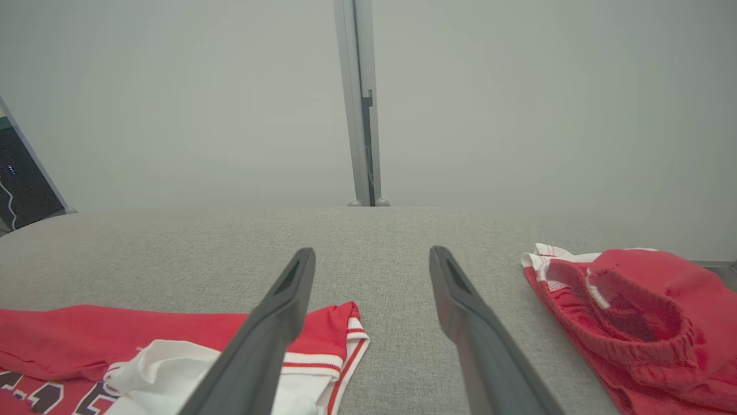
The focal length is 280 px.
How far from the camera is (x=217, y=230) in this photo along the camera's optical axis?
396mm

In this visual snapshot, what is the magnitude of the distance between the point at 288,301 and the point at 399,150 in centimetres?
64.3

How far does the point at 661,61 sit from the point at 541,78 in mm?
227

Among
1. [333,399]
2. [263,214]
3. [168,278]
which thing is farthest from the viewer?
[263,214]

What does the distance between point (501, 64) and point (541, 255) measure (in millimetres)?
468

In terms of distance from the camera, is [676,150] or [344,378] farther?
[676,150]

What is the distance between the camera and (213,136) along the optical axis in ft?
2.349

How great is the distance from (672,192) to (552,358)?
0.749 metres

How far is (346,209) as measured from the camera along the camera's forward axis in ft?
1.402

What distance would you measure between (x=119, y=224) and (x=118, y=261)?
149 mm

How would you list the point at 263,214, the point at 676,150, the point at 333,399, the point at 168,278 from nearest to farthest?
the point at 333,399 < the point at 168,278 < the point at 263,214 < the point at 676,150

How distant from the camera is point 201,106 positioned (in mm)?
683

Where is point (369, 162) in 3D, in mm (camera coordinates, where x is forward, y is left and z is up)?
(711, -4, 166)

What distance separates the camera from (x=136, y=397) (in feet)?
0.557

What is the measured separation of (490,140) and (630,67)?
0.289m

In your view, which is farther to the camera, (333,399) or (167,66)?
(167,66)

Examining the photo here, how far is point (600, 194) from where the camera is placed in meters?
0.661

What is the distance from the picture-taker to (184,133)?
720 mm

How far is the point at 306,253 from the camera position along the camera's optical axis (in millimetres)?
103

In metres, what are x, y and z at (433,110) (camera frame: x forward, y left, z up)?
(0.628, -0.146, 0.262)

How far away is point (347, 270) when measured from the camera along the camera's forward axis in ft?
0.973

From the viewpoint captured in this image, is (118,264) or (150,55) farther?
(150,55)

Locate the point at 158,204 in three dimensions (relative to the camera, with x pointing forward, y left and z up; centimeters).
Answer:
(83.8, 62.9, 7.2)
